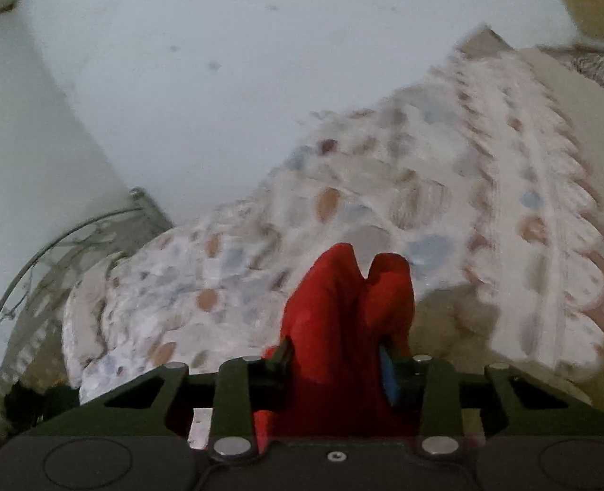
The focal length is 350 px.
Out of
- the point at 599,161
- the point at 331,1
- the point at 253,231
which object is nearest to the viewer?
the point at 599,161

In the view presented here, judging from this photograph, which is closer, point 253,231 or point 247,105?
point 253,231

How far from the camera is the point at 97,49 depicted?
5.187 feet

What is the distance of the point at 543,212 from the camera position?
0.836 feet

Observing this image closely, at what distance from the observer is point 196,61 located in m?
1.470

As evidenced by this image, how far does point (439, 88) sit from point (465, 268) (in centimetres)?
42.3

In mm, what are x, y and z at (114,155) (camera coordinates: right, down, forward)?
(-1192, -565, 1964)

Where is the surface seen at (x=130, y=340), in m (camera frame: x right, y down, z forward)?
(-0.438, 0.232, 0.799)

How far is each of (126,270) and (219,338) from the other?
0.693 m

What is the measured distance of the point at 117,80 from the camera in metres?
1.657

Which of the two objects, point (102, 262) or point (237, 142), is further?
point (237, 142)

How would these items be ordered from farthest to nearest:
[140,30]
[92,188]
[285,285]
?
[92,188], [140,30], [285,285]

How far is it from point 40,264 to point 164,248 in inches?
40.96

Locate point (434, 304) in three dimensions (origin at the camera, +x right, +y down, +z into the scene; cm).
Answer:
(11.4, 5.1, 28.9)

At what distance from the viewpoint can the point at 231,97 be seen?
5.004ft

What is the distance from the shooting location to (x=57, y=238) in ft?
5.045

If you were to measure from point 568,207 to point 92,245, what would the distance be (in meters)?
1.985

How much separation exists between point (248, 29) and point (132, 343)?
1289 millimetres

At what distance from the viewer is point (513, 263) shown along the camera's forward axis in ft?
0.806

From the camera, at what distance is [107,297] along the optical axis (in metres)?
1.034

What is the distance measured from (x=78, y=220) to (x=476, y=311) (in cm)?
200.5

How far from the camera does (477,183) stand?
14.48 inches

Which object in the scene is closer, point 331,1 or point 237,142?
point 331,1
